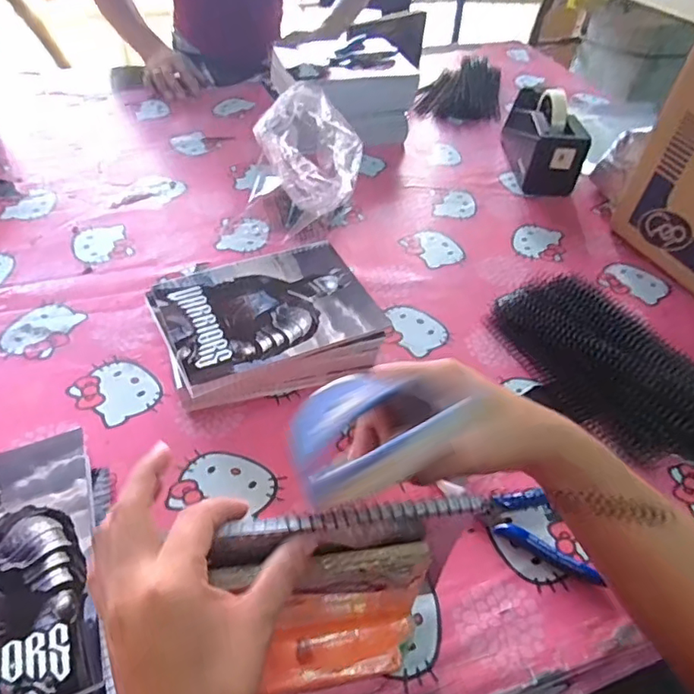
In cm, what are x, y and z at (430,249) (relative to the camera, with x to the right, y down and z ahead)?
(11.2, -13.2, 74.2)

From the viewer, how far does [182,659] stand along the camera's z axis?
22.3 cm

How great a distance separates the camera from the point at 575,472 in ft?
1.059

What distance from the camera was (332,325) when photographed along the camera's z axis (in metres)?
0.520

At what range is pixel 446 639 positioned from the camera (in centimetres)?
39.7

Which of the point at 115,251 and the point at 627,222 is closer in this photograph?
the point at 115,251

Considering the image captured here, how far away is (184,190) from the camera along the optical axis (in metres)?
0.802

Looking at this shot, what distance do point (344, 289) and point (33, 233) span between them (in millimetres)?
442

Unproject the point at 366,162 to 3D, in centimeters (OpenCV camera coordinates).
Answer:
(3.1, -30.1, 89.4)

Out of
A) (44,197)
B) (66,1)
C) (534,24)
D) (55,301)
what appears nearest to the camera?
(55,301)

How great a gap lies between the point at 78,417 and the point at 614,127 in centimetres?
104.6

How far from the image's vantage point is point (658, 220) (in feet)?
2.383

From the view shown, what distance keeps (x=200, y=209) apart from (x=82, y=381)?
0.332 meters

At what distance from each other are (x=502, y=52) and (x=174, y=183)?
919mm

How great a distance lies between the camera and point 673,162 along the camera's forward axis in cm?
69.4

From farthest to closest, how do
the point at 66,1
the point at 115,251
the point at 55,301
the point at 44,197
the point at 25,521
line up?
the point at 66,1, the point at 44,197, the point at 115,251, the point at 55,301, the point at 25,521

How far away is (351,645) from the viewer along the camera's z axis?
1.255ft

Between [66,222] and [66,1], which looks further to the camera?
[66,1]

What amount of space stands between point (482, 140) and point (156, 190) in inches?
22.60

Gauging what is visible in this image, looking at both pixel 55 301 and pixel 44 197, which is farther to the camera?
pixel 44 197

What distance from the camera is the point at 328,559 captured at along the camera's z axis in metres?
0.322

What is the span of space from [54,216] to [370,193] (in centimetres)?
44.9

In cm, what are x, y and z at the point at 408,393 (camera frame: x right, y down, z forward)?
(3.7, 2.8, 32.7)
